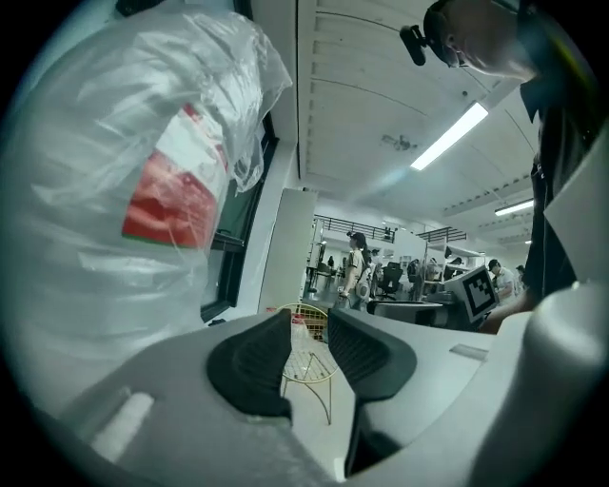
Of the spot at (391, 182) and the spot at (260, 185), the camera is farther from the spot at (391, 182).
The spot at (295, 297) sits 1.50 m from the camera.
The vector from the spot at (391, 182) to the spot at (260, 185) has a length of 2.35 m.
The spot at (341, 130) and the spot at (304, 218) sit about 1.27 m from each other.
The distance from the spot at (402, 271) to the spot at (295, 297) is 3.36 m.
